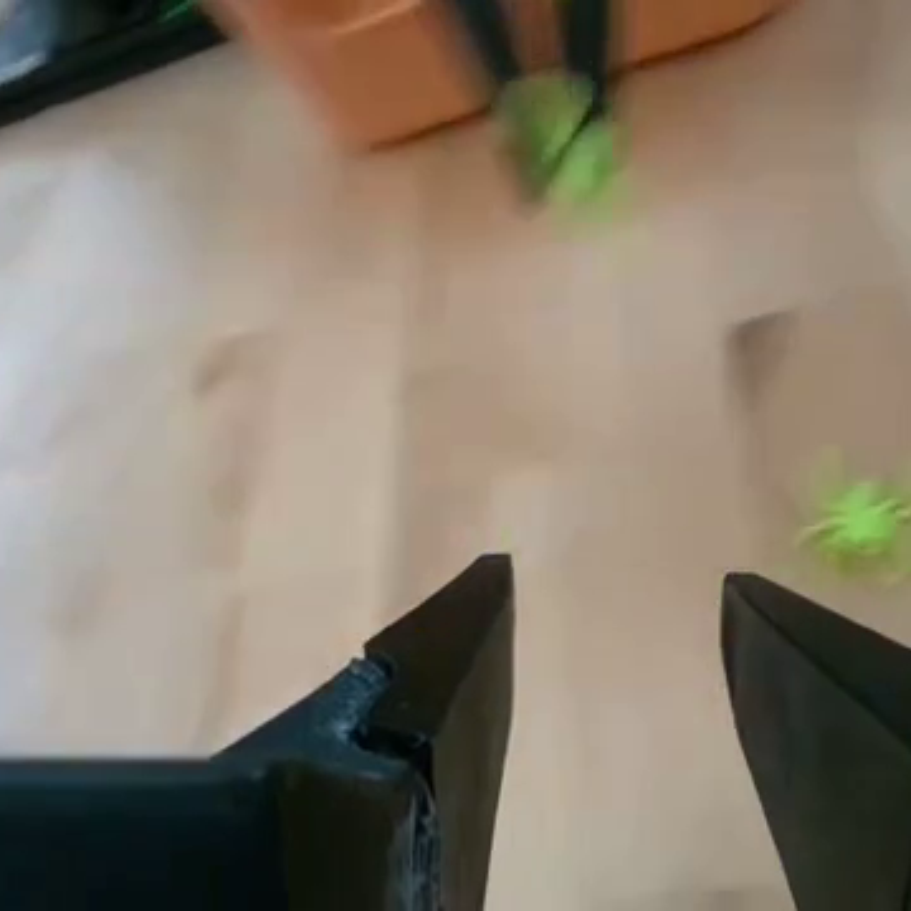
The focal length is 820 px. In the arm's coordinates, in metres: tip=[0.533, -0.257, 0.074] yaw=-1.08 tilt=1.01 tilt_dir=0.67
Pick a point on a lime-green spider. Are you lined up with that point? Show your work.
Lime-green spider: at (871, 507)
Where the gripper would land if it went straight down: (684, 756)
Error right in the picture ≈ 0.046 m
Error up in the picture ≈ 0.047 m
Picture right, in the arm's axes = (cos(yaw), sin(yaw)) = (cos(-1.08), sin(-1.08)) = (0.471, -0.882)
Picture up, in the arm's axes = (-sin(yaw), cos(yaw)) = (0.882, 0.471)
Move = error right * picture right + error up * picture up = 0.046 * (0.471, -0.882) + 0.047 * (0.882, 0.471) = (0.063, -0.018) m
Goal = tip + move = (0.533, -0.257) + (0.063, -0.018) = (0.596, -0.275) m
Length of the move = sqrt(0.063^2 + (-0.018)^2) = 0.066 m
Lined up (within 0.02 m)? 0.066 >= 0.02, so no
